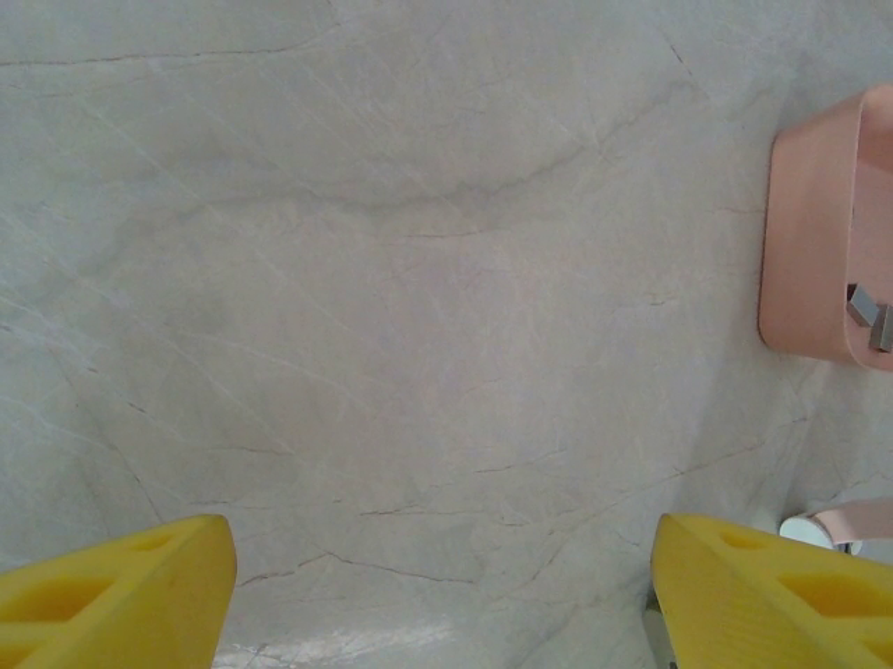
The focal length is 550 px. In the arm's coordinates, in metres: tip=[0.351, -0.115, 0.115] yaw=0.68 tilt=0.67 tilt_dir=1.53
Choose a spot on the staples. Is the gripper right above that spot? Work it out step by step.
Staples: at (863, 305)
Going straight down, the gripper lands at: (305, 453)
Offset right in the picture ≈ 0.307 m
Offset up in the picture ≈ 0.057 m
Picture right, in the arm's axes = (cos(yaw), sin(yaw)) = (cos(0.68), sin(0.68)) = (0.778, 0.629)
Picture up, in the arm's axes = (-sin(yaw), cos(yaw)) = (-0.629, 0.778)
Move = offset right × picture right + offset up × picture up = 0.307 × (0.778, 0.629) + 0.057 × (-0.629, 0.778) = (0.203, 0.237) m
Goal = tip + move = (0.351, -0.115) + (0.203, 0.237) = (0.554, 0.122) m
Distance to move = √(0.203² + 0.237²) = 0.312 m
Lined up (within 0.02 m)? 0.312 ≥ 0.02, so no
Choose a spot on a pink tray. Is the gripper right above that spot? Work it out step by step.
Pink tray: at (816, 211)
Going straight down, the gripper lands at: (305, 453)
Offset right in the picture ≈ 0.224 m
Offset up in the picture ≈ 0.095 m
Picture right, in the arm's axes = (cos(yaw), sin(yaw)) = (cos(0.68), sin(0.68)) = (0.778, 0.629)
Picture up, in the arm's axes = (-sin(yaw), cos(yaw)) = (-0.629, 0.778)
Move = offset right × picture right + offset up × picture up = 0.224 × (0.778, 0.629) + 0.095 × (-0.629, 0.778) = (0.115, 0.215) m
Goal = tip + move = (0.351, -0.115) + (0.115, 0.215) = (0.466, 0.100) m
Distance to move = √(0.115² + 0.215²) = 0.244 m
Lined up (within 0.02 m)? 0.244 ≥ 0.02, so no
